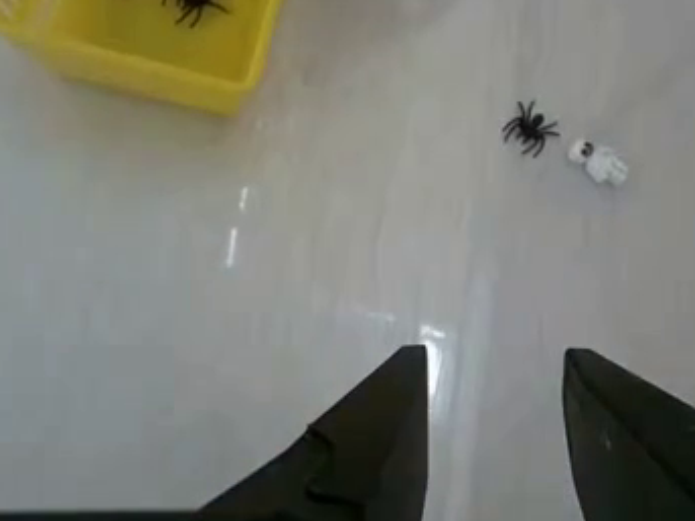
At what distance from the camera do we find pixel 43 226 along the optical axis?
0.312m

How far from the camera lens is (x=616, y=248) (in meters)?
0.343

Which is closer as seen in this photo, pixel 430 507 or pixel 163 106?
pixel 430 507

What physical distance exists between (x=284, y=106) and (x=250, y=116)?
0.018 m

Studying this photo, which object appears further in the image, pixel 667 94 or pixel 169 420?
pixel 667 94

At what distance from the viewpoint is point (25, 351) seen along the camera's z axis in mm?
299

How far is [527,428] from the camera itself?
1.034 ft

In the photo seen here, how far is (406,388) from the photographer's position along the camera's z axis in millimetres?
87

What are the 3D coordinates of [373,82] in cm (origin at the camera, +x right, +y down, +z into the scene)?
(1.5, -9.4, 34.8)

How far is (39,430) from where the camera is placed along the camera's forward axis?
292 millimetres

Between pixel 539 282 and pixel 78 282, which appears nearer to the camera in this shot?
pixel 78 282

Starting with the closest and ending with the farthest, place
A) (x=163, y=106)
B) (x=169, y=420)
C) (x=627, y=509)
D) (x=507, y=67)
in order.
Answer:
1. (x=627, y=509)
2. (x=169, y=420)
3. (x=163, y=106)
4. (x=507, y=67)

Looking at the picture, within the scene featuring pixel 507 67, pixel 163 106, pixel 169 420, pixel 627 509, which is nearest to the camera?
pixel 627 509

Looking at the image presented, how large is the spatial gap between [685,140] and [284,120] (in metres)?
0.231

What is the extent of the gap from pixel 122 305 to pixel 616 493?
265mm

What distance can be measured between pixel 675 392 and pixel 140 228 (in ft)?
0.922

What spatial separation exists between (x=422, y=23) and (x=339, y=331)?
0.577 feet

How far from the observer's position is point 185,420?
0.982 ft

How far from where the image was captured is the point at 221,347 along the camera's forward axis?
1.011 ft

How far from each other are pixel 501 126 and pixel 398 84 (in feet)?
0.198

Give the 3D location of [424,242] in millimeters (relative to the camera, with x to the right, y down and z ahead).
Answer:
(40, -9, 330)

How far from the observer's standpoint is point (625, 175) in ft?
1.133

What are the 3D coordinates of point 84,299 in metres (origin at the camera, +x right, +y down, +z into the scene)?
(-0.114, 0.017, 0.307)
